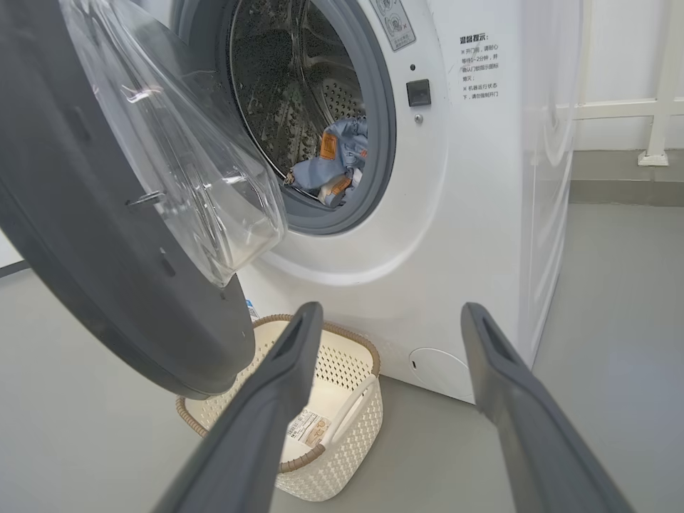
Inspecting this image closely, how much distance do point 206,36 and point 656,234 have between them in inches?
36.46

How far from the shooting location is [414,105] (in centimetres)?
31.0

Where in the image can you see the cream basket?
(324, 427)

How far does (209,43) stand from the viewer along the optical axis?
44.9 centimetres

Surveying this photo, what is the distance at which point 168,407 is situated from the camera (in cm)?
69.7

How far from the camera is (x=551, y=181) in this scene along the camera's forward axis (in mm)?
384

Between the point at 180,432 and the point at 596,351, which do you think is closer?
the point at 596,351

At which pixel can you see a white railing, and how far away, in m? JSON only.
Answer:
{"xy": [665, 106], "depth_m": 0.676}

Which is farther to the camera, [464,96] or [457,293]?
[457,293]

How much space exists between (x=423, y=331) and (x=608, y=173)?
2.365 ft

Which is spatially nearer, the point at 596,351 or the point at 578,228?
the point at 596,351

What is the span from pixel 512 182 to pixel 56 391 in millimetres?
1058

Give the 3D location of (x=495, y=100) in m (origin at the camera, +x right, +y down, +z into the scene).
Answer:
(0.120, -0.122, 0.256)

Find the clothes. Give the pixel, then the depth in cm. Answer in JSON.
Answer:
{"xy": [333, 161], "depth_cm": 50.4}

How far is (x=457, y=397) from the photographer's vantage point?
0.499 metres

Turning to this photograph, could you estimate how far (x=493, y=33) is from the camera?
23.2 centimetres

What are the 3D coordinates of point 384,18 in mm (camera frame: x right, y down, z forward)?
(37, -202, 287)

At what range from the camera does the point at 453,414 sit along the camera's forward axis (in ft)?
1.636

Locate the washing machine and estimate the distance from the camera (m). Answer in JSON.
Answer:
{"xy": [479, 214], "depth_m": 0.313}

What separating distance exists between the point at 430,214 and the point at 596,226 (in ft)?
2.191

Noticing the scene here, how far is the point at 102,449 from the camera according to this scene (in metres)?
0.659
